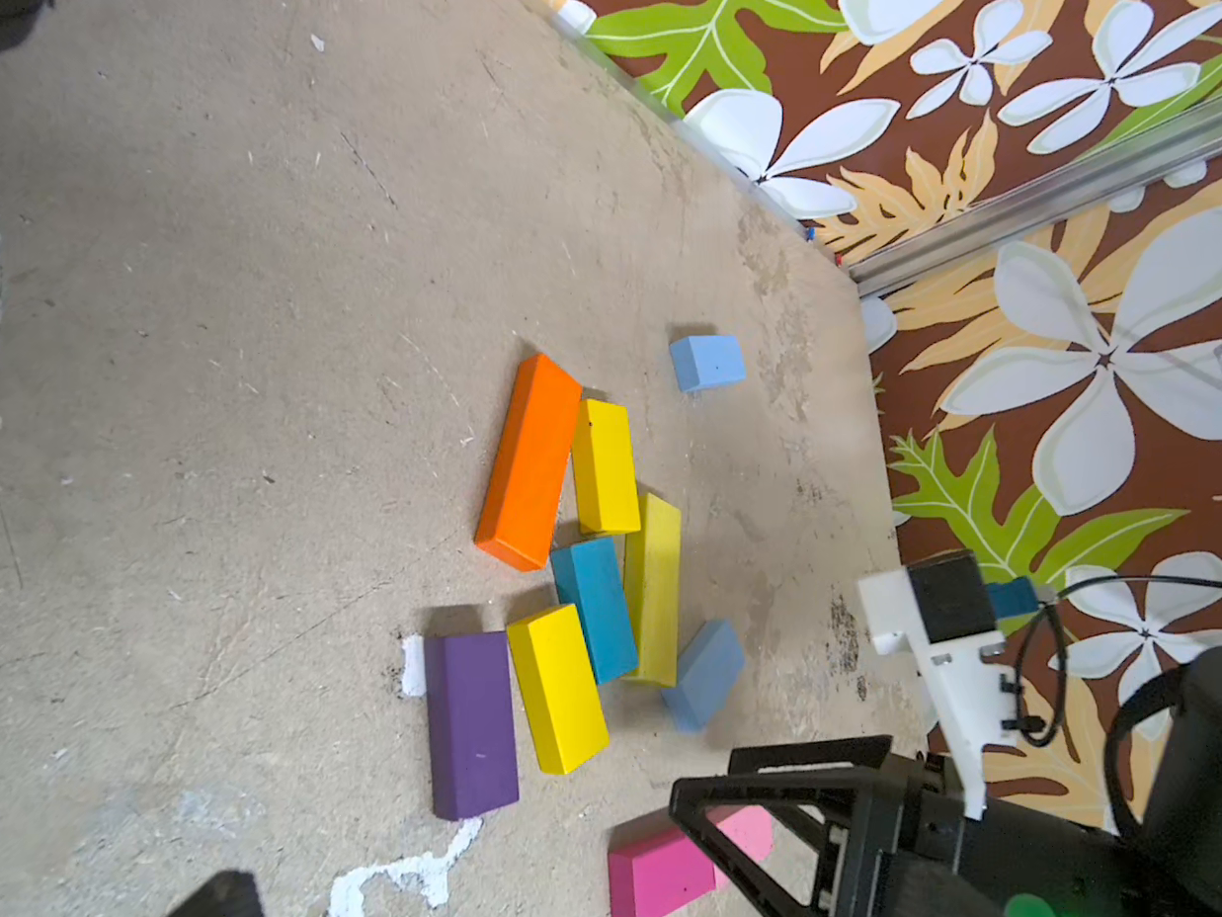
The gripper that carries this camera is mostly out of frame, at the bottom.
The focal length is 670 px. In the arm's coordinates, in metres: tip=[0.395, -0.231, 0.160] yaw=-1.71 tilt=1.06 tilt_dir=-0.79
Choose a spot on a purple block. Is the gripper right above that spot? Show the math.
Purple block: at (469, 685)
Spot straight below the gripper: (222, 833)
Offset right in the image ≈ 0.073 m
Offset up in the image ≈ 0.043 m
Image right, in the arm's axes = (cos(yaw), sin(yaw)) = (cos(-1.71), sin(-1.71)) = (-0.139, -0.990)
Image up, in the arm's axes = (-sin(yaw), cos(yaw)) = (0.990, -0.139)
Move = offset right × image right + offset up × image up = 0.073 × (-0.139, -0.990) + 0.043 × (0.990, -0.139) = (0.032, -0.078) m
Goal = tip + move = (0.395, -0.231) + (0.032, -0.078) = (0.427, -0.309) m
Distance to move = √(0.032² + (-0.078)²) = 0.084 m
Lined up (within 0.02 m)? 0.084 ≥ 0.02, so no
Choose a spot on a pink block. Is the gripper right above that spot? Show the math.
Pink block: at (667, 875)
Spot straight below the gripper: (222, 833)
Offset right in the image ≈ 0.188 m
Offset up in the image ≈ -0.030 m
Image right, in the arm's axes = (cos(yaw), sin(yaw)) = (cos(-1.71), sin(-1.71)) = (-0.139, -0.990)
Image up, in the arm's axes = (-sin(yaw), cos(yaw)) = (0.990, -0.139)
Move = offset right × image right + offset up × image up = 0.188 × (-0.139, -0.990) + (-0.030) × (0.990, -0.139) = (-0.056, -0.182) m
Goal = tip + move = (0.395, -0.231) + (-0.056, -0.182) = (0.339, -0.413) m
Distance to move = √((-0.056)² + (-0.182)²) = 0.190 m
Lined up (within 0.02 m)? 0.190 ≥ 0.02, so no
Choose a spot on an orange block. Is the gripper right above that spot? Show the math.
Orange block: at (541, 417)
Spot straight below the gripper: (222, 833)
Offset right in the image ≈ 0.102 m
Offset up in the image ≈ 0.153 m
Image right, in the arm's axes = (cos(yaw), sin(yaw)) = (cos(-1.71), sin(-1.71)) = (-0.139, -0.990)
Image up, in the arm's axes = (-sin(yaw), cos(yaw)) = (0.990, -0.139)
Move = offset right × image right + offset up × image up = 0.102 × (-0.139, -0.990) + 0.153 × (0.990, -0.139) = (0.137, -0.122) m
Goal = tip + move = (0.395, -0.231) + (0.137, -0.122) = (0.532, -0.353) m
Distance to move = √(0.137² + (-0.122)²) = 0.183 m
Lined up (within 0.02 m)? 0.183 ≥ 0.02, so no
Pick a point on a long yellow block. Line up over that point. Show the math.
Long yellow block: at (653, 549)
Spot straight below the gripper: (222, 833)
Offset right in the image ≈ 0.182 m
Offset up in the image ≈ 0.112 m
Image right, in the arm's axes = (cos(yaw), sin(yaw)) = (cos(-1.71), sin(-1.71)) = (-0.139, -0.990)
Image up, in the arm's axes = (-sin(yaw), cos(yaw)) = (0.990, -0.139)
Move = offset right × image right + offset up × image up = 0.182 × (-0.139, -0.990) + 0.112 × (0.990, -0.139) = (0.086, -0.196) m
Goal = tip + move = (0.395, -0.231) + (0.086, -0.196) = (0.481, -0.427) m
Distance to move = √(0.086² + (-0.196)²) = 0.214 m
Lined up already (within 0.02 m)? 0.214 ≥ 0.02, so no
